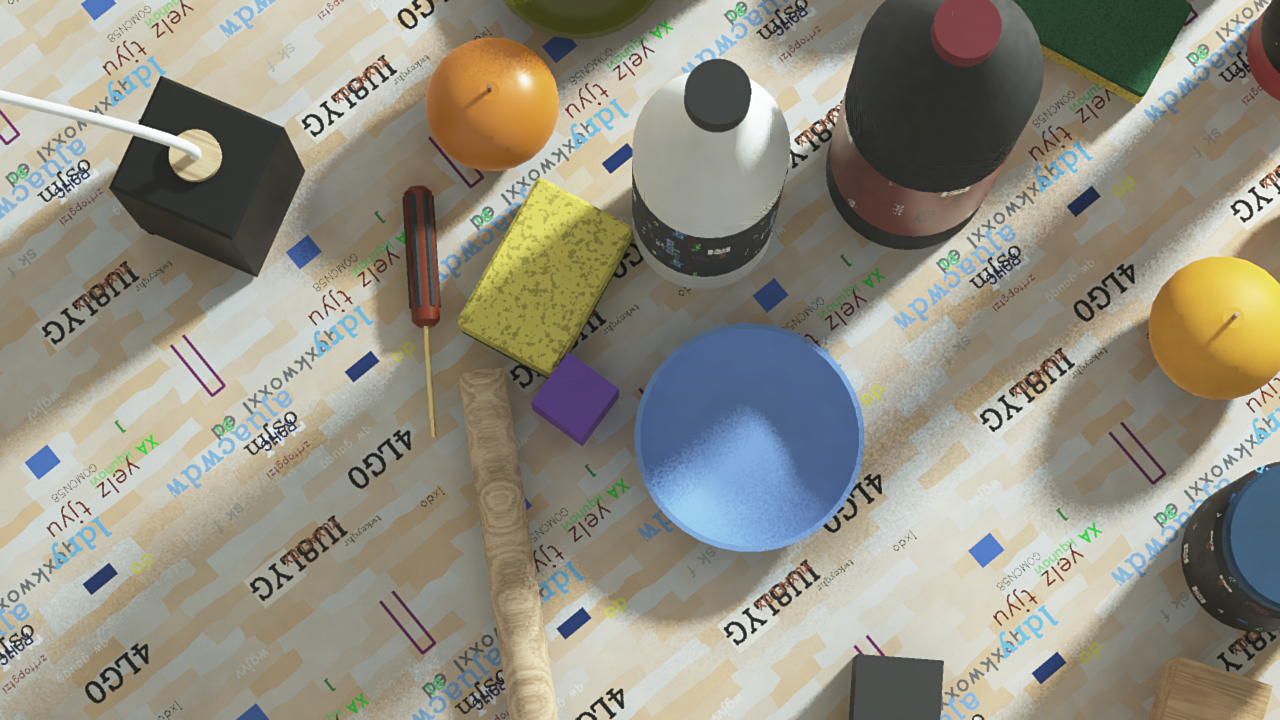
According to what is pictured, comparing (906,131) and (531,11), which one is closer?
(906,131)

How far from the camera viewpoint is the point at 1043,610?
1.685 metres

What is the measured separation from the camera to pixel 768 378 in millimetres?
1697

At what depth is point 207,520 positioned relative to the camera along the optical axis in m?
1.690

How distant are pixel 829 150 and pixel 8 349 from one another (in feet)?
1.478

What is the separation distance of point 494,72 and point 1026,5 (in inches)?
11.41

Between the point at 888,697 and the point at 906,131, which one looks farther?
the point at 888,697

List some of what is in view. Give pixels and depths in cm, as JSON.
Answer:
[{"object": "sponge", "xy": [1109, 38], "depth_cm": 170.6}]

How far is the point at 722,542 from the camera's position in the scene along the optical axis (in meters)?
1.660

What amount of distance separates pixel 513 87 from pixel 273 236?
157 millimetres

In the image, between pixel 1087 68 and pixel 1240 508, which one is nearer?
pixel 1240 508

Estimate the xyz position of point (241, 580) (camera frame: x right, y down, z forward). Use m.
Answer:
(-0.211, 0.117, 1.686)

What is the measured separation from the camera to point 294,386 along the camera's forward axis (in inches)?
66.98

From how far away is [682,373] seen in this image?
1.687m

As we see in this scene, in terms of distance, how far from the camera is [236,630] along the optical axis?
1682 millimetres

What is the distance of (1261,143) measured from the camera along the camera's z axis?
172.3 centimetres

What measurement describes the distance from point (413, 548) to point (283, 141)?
229mm

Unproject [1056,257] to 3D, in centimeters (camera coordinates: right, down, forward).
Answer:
(22.4, -5.5, 171.3)
